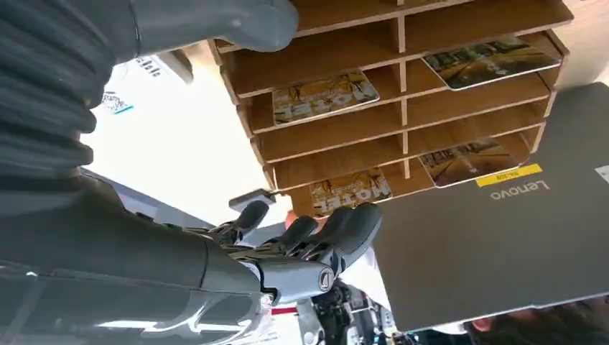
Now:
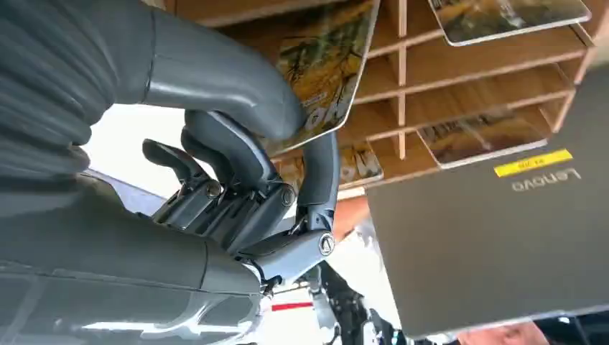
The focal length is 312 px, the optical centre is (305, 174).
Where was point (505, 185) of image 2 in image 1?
[487, 195]
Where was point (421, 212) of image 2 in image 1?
[412, 218]
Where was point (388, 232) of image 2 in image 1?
[381, 237]
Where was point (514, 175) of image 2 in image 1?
[493, 186]
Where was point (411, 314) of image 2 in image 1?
[404, 310]
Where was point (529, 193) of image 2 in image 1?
[507, 201]
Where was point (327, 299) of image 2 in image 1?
[312, 304]
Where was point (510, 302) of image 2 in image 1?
[490, 298]
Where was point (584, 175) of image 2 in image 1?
[552, 185]
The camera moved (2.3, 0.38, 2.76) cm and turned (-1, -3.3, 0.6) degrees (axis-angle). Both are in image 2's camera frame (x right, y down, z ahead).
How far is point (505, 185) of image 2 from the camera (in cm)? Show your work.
Match in image 1: (487, 195)
Lens distortion: small
With the camera's turn undone = (487, 195) rotated by (1, 3.3, -0.6) degrees = (512, 188)
Shift in x = 512 - 505 = 7 px, too small to triangulate
Depth by eye ≈ 32.0 cm
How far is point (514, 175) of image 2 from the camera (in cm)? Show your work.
Match in image 1: (493, 186)
Lens distortion: small
With the camera's turn undone = (493, 186) rotated by (1, 3.3, -0.6) degrees = (518, 179)
Shift in x = 518 - 514 = 4 px, too small to triangulate
Depth by eye ≈ 32.3 cm
